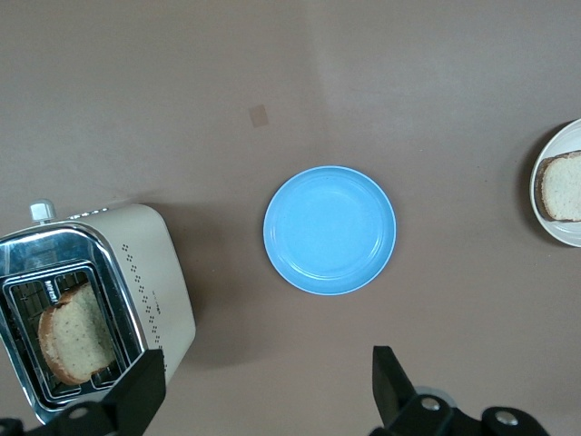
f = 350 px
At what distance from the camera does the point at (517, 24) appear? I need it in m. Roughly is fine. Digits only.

0.50

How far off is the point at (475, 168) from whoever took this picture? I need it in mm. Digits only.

533

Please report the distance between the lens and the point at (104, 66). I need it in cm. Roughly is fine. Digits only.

51

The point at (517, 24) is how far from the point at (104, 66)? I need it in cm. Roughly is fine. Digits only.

60

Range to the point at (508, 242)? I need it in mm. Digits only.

552

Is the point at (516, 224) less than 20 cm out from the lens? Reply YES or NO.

NO

